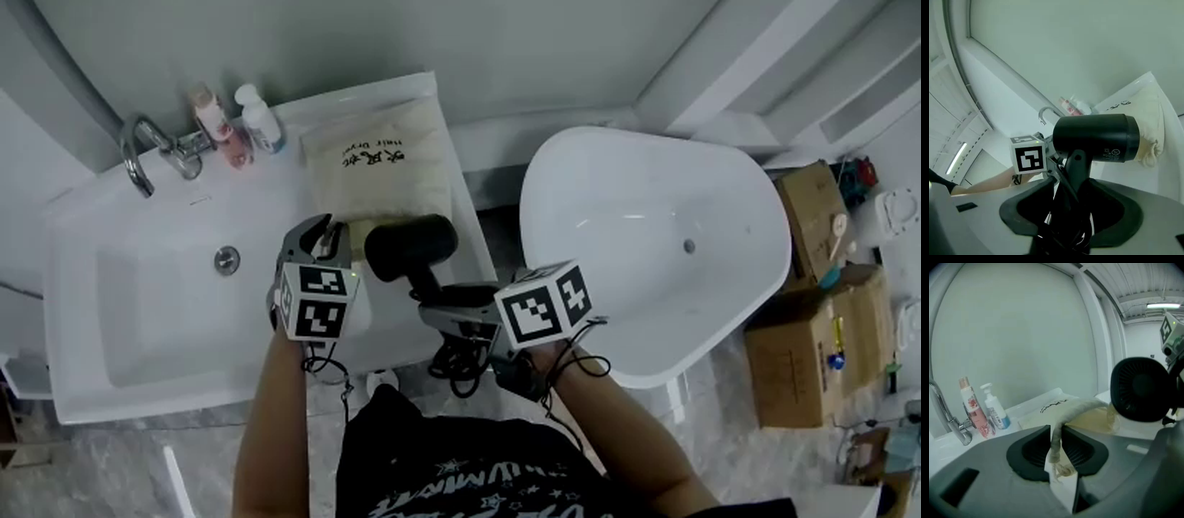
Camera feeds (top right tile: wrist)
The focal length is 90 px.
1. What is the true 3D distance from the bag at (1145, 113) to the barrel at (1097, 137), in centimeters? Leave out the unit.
17.8
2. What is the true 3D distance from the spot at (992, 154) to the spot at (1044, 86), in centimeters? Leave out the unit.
414.1
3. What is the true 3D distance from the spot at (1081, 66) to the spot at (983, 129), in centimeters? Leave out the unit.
435.7
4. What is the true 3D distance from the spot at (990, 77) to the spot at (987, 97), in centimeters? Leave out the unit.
78.5
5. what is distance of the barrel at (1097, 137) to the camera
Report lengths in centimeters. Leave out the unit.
10.1
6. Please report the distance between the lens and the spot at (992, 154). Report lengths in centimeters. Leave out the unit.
357.7
